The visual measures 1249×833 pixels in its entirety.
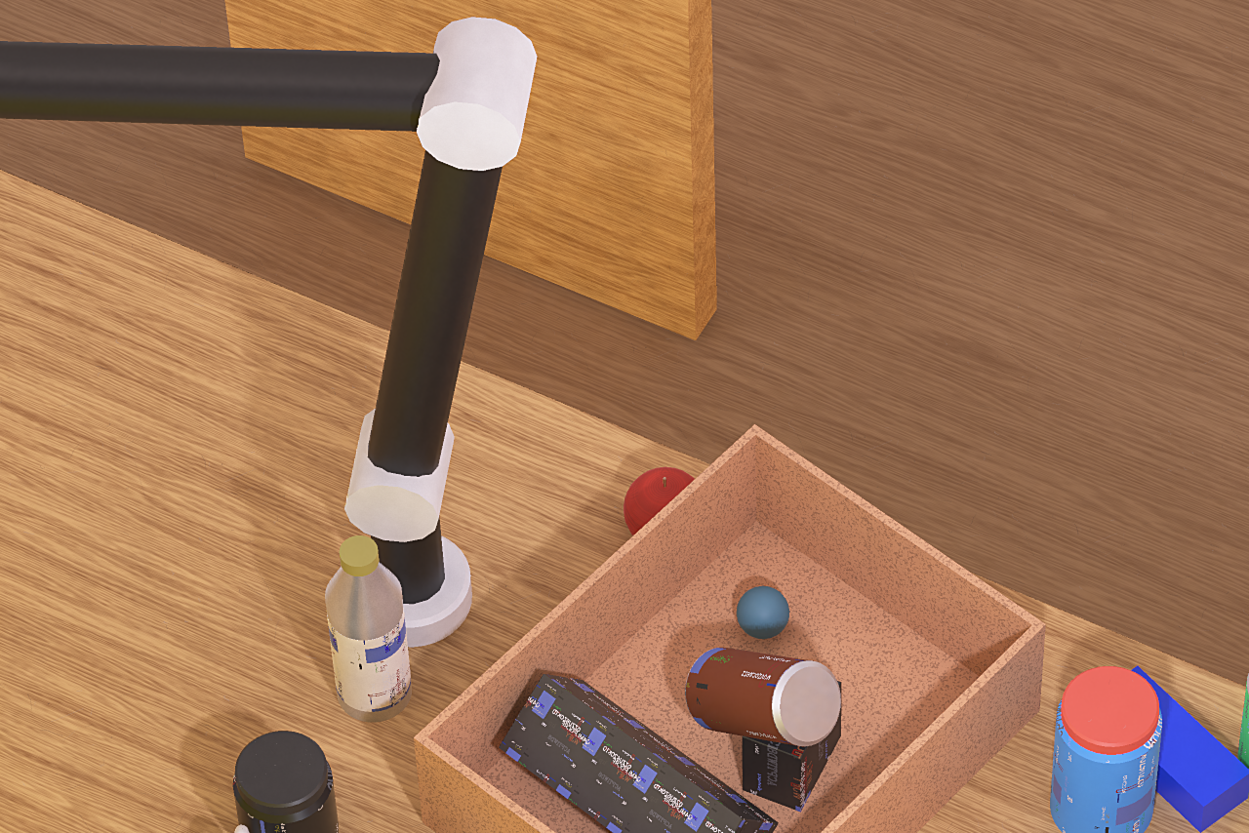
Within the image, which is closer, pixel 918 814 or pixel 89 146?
pixel 918 814

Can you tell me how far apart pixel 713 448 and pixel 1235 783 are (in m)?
1.457

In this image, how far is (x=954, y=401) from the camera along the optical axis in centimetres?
542.1

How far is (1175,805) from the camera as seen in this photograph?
4.036 m

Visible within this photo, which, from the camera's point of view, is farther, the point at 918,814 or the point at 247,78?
the point at 918,814

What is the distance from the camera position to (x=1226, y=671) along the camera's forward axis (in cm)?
520.4

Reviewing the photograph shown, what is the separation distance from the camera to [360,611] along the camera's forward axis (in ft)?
13.110

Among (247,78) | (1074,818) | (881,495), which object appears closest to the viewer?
(247,78)

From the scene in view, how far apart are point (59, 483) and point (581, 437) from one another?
434 mm

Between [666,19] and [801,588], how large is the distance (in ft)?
3.479

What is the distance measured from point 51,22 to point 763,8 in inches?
31.51

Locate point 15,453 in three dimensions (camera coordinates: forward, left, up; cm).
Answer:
(428.2, 50.7, -3.0)

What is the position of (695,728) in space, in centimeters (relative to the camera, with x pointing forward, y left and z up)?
(409.4, -5.6, -24.8)

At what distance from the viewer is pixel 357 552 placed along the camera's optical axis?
13.037 feet

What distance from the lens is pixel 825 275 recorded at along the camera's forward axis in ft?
18.141

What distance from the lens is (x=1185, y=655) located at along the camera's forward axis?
5217 mm

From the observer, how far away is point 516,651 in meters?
4.001
